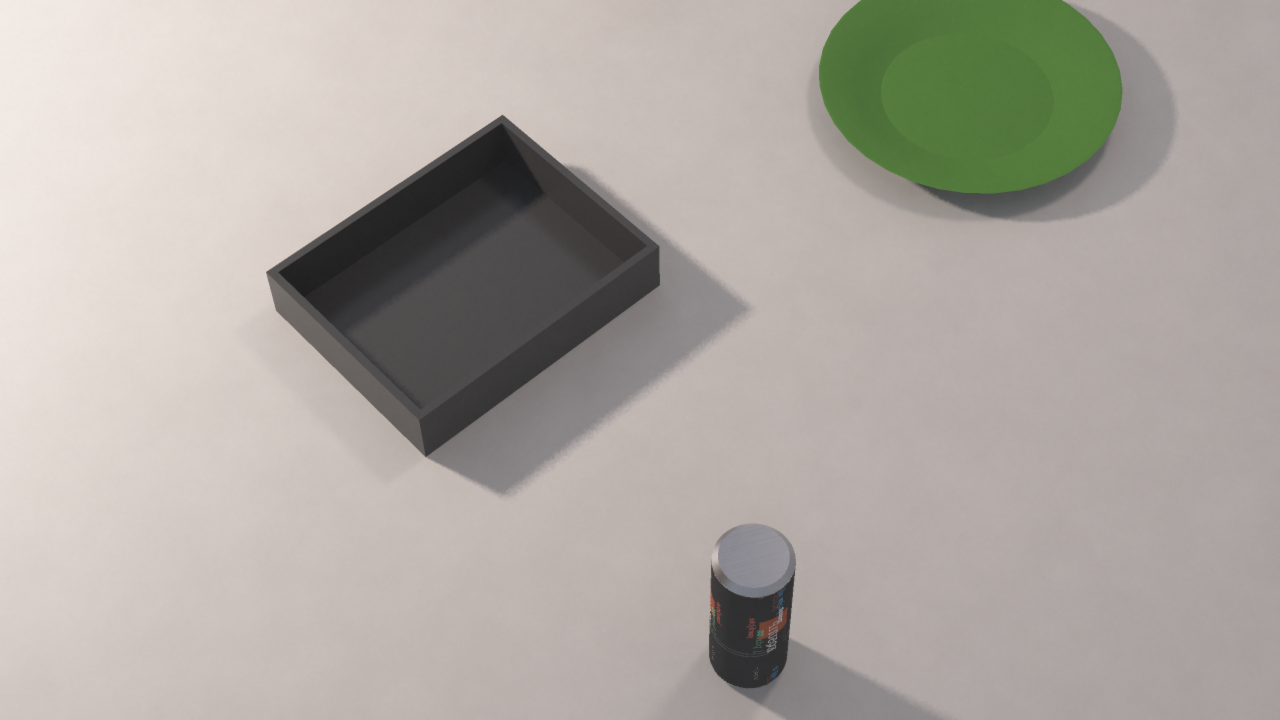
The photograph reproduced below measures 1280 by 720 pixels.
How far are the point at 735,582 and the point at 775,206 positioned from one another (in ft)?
1.440

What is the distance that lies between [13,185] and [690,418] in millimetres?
588

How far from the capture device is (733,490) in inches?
57.94

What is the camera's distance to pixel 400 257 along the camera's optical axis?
1597 millimetres

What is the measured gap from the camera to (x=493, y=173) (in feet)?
5.399

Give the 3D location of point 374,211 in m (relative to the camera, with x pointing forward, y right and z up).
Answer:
(1.571, -0.203, 0.114)

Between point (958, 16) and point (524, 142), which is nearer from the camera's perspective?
point (524, 142)

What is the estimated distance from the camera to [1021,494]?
4.810 feet

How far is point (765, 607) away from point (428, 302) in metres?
0.423

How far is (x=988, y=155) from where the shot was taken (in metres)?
1.648

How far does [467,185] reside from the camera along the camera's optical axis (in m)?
1.637

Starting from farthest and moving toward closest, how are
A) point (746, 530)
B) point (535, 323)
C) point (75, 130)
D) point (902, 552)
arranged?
point (75, 130) > point (535, 323) > point (902, 552) > point (746, 530)

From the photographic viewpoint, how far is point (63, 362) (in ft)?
5.074

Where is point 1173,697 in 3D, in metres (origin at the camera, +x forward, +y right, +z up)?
(1.372, 0.356, -0.226)

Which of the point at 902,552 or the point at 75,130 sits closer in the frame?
the point at 902,552

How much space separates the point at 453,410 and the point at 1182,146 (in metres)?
0.634

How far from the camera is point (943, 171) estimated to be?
5.342 feet
